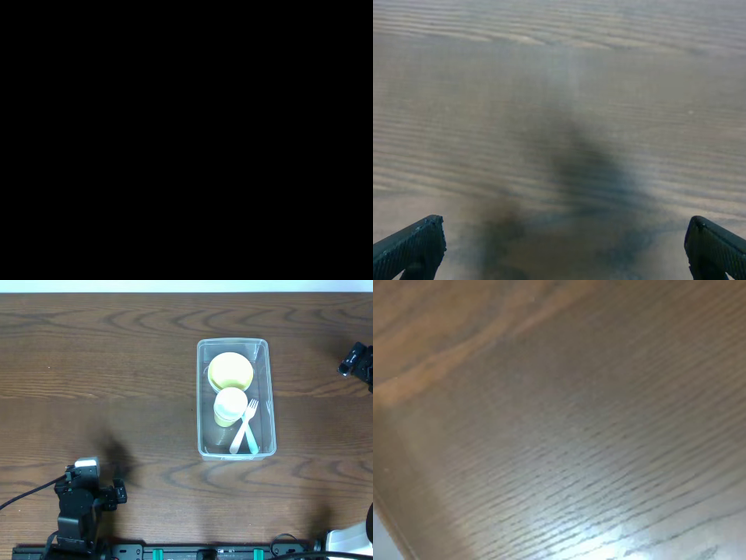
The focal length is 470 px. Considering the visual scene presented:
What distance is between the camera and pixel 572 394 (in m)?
0.294

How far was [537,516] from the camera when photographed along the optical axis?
0.315m

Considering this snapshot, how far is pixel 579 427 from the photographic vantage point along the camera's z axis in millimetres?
298

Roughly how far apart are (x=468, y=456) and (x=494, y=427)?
28 millimetres

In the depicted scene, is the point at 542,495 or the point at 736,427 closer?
the point at 736,427

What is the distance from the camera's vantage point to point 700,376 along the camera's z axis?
283 mm

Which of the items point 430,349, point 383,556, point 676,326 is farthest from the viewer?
point 383,556

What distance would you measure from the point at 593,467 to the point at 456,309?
0.442 feet

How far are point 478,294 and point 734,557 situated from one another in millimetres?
233

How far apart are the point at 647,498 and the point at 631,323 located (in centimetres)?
11.1

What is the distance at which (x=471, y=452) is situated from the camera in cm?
31.1

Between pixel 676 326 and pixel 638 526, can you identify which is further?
pixel 638 526

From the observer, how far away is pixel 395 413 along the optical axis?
0.311 m

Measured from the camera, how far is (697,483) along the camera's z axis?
297 millimetres

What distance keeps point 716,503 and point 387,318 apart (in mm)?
243

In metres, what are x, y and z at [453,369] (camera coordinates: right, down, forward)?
(-0.070, -0.033, 0.300)

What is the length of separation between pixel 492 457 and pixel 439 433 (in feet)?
0.130

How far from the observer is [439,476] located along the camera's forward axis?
31.8cm

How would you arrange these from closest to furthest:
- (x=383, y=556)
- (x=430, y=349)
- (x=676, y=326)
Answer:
(x=676, y=326)
(x=430, y=349)
(x=383, y=556)

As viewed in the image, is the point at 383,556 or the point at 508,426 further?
the point at 383,556

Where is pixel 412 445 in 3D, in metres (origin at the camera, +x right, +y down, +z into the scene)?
(-0.102, 0.017, 0.315)

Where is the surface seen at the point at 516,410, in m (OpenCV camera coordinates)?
(-0.028, -0.006, 0.301)

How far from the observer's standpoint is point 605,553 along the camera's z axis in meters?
0.315
